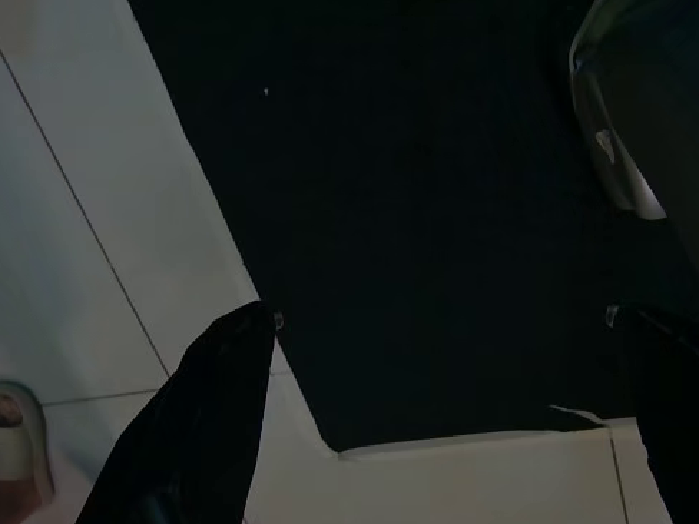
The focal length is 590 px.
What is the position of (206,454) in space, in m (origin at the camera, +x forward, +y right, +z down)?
(0.076, -0.018, 0.025)

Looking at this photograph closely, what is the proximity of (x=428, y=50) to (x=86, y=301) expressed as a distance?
59.2 cm

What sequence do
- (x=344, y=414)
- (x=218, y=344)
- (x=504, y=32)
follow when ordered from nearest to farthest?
(x=218, y=344) < (x=504, y=32) < (x=344, y=414)

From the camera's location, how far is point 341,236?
0.659 metres

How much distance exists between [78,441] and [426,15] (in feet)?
2.722

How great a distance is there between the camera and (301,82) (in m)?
0.599

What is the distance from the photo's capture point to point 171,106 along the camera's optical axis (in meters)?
0.671

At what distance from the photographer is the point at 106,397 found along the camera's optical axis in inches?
35.67

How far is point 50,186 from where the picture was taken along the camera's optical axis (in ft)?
2.534

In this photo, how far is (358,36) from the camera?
0.567 metres

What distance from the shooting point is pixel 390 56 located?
0.563 metres

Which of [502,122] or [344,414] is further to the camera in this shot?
[344,414]

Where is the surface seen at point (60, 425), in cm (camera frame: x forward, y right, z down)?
(95.1, -45.2, 25.7)

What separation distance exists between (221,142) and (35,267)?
0.374 metres

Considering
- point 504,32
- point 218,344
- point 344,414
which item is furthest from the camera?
point 344,414

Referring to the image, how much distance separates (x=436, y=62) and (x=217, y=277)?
39.2 centimetres

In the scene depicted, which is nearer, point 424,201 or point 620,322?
point 620,322

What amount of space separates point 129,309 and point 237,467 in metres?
0.800

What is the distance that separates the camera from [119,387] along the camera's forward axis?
89.2 cm

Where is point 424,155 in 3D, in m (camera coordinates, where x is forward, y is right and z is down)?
(0.595, 0.078, -0.110)

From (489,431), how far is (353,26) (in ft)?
1.690

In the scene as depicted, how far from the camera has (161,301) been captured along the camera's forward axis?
2.664ft
